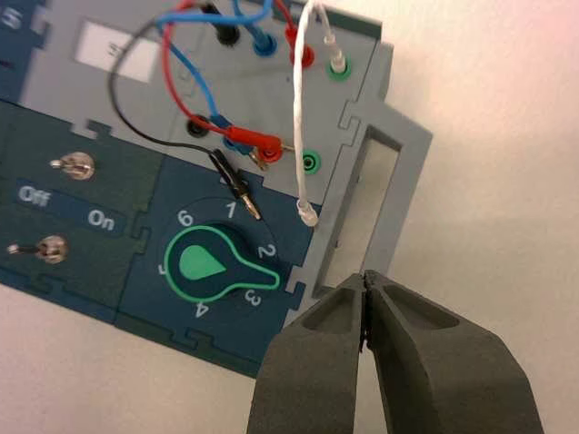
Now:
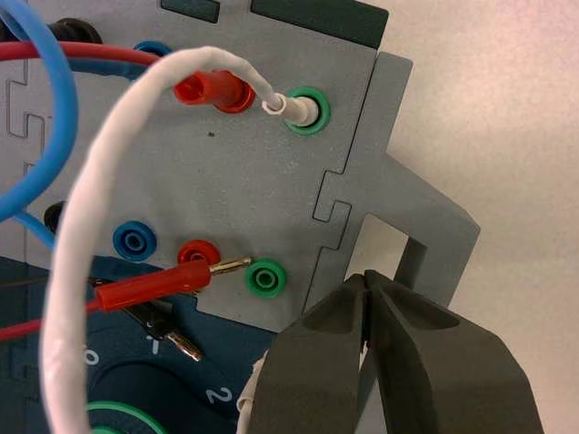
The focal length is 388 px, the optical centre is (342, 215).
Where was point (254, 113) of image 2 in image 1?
[312, 67]
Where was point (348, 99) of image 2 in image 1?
[361, 62]
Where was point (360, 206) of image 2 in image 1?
[365, 121]
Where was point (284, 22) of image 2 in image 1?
[332, 25]
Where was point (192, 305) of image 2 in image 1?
[259, 182]
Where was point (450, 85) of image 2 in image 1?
[425, 100]
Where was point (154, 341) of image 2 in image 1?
[231, 208]
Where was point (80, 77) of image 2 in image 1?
[225, 49]
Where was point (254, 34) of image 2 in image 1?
[316, 31]
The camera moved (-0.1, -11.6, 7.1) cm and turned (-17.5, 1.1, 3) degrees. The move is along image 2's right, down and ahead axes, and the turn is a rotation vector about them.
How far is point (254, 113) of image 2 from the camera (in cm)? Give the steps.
Same point in image 1: (312, 67)
Lens distortion: small
With the camera's turn undone = (312, 67) rotated by (17.5, -1.1, -3) degrees = (285, -90)
Disparity in y = -90 - 113 = -203 px
Pixels from centre = -90 - 215 = -305 px
Depth = (focal length * move down - pixels from centre * move ahead) / disparity = (388 * (-11.6) - (-305) * 7.1) / (-203) = (-4500.8 - (-2165.5)) / (-203) = -2335.3 / (-203) = 11.5 cm
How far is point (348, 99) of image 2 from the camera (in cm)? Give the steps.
Same point in image 1: (361, 62)
Lens distortion: small
With the camera's turn undone = (361, 62) rotated by (17.5, -1.1, -3) degrees = (343, -100)
Disparity in y = -100 - 99 = -199 px
Pixels from centre = -100 - 215 = -315 px
Depth = (focal length * move down - pixels from centre * move ahead) / disparity = (388 * (-11.6) - (-315) * 7.1) / (-199) = (-4500.8 - (-2236.5)) / (-199) = -2264.3 / (-199) = 11.4 cm
